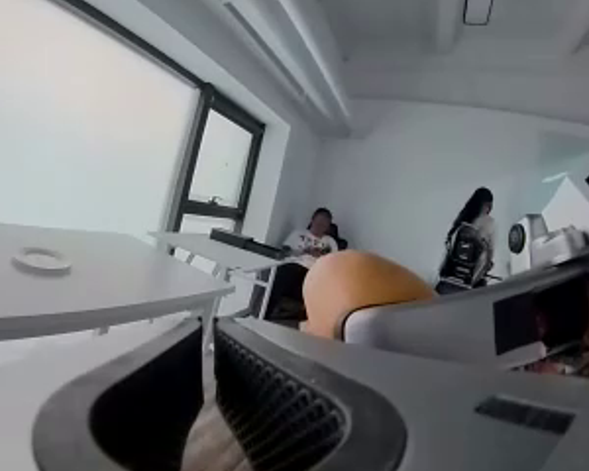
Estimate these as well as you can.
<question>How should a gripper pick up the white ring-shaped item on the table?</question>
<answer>Pinch it gently by its rim and lift it straight up off the tabletop.</answer>
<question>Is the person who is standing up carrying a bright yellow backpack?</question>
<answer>No, the standing person's backpack is dark, not bright yellow.</answer>
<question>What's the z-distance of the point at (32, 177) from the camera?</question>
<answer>Close to 0.96 m.</answer>
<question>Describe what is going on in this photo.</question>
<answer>The photo shows a bright room with white walls, large windows and white tables, seen at a tilt past dark gripper parts and a rounded orange object in the foreground. One person sits near the window while another stands by the back wall. A white ring-shaped item lies on the nearest table.</answer>
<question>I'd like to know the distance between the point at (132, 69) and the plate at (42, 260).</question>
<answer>That's roughly 1.23 m.</answer>
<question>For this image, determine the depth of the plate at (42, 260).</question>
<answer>Roughly 0.57 m.</answer>
